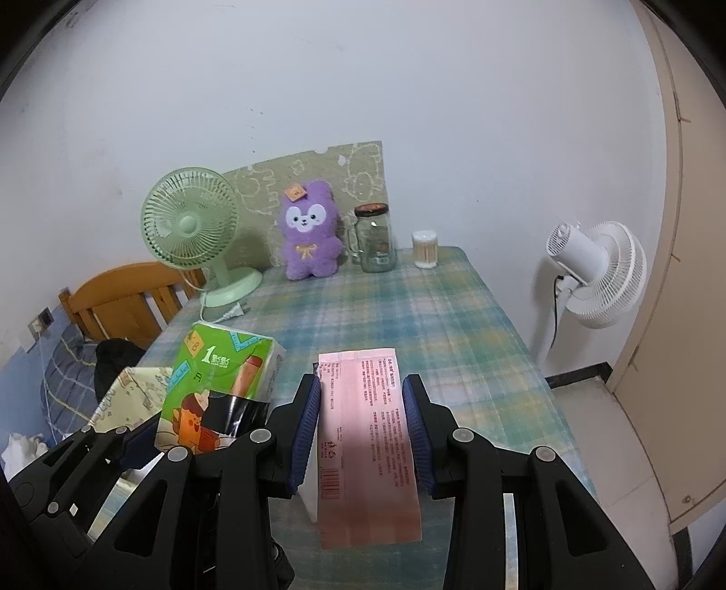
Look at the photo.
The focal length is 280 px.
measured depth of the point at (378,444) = 10.7 centimeters
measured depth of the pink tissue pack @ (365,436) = 10.9 centimeters
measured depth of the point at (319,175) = 60.3 centimeters
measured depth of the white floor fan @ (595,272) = 49.2 centimeters
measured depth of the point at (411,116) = 51.7 centimeters
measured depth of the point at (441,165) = 58.0 centimeters
